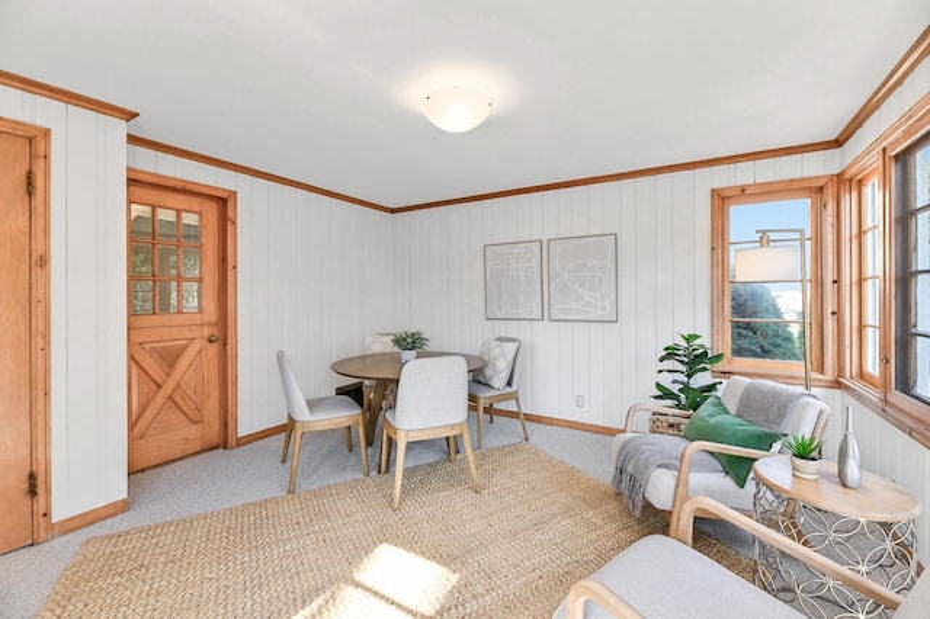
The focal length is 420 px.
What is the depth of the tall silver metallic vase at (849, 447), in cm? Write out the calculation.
Endpoints: (846, 406), (852, 489)
Real size ≈ 30.8 cm
Apparent size = sqrt((852 - 846)^2 + (489 - 406)^2) = 83 px
Distance = focal length * real size / apparent size = 420 * 30.8 / 83 = 155.9 cm
